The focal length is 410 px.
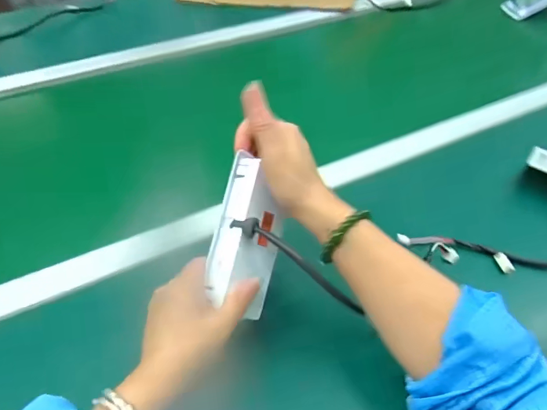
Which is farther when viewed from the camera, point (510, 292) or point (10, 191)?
point (10, 191)

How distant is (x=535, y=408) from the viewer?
215 millimetres

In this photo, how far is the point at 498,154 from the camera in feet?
2.281

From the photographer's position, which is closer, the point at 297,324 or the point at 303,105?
the point at 297,324

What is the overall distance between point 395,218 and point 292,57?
42.7cm

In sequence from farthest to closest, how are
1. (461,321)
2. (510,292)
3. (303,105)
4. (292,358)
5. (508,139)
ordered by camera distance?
1. (303,105)
2. (508,139)
3. (510,292)
4. (292,358)
5. (461,321)

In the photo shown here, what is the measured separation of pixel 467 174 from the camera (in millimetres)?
743

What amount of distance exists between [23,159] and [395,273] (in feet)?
2.797

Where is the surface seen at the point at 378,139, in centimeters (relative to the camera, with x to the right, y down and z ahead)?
(23.6, -14.2, 93.0)

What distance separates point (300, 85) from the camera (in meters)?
0.987

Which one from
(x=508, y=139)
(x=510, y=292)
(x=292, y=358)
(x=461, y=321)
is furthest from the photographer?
(x=508, y=139)

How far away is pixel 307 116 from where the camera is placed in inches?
39.79

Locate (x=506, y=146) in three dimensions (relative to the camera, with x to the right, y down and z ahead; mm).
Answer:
(389, -94, 683)

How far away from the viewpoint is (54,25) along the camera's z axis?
0.886 meters

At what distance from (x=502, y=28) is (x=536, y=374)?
93.2cm

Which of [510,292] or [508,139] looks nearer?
[510,292]

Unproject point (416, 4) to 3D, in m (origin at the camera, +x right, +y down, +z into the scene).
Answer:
(0.326, -0.446, 0.976)

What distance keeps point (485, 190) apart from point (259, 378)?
1.887 ft

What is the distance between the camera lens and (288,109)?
1.017m

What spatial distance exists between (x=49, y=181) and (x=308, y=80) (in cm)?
61.0

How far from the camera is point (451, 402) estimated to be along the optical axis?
0.257 meters

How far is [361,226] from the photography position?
1.060 feet

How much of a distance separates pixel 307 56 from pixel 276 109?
5.48 inches
